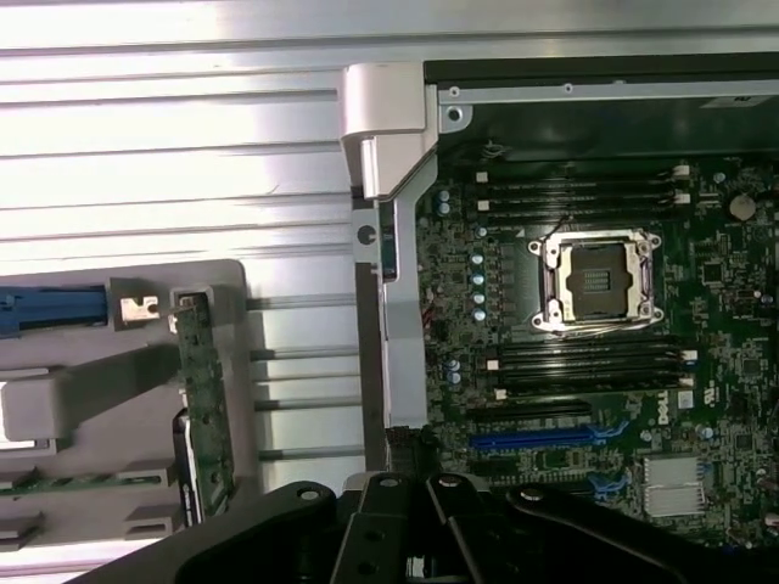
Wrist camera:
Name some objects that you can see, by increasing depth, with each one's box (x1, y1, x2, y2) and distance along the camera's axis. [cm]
1. blue plastic part: [0, 287, 108, 337], 24.8 cm
2. blue plastic part: [470, 422, 628, 450], 35.8 cm
3. blue plastic part: [587, 473, 629, 500], 35.8 cm
4. green computer motherboard: [416, 157, 779, 548], 35.9 cm
5. silver heatsink: [644, 456, 706, 518], 36.2 cm

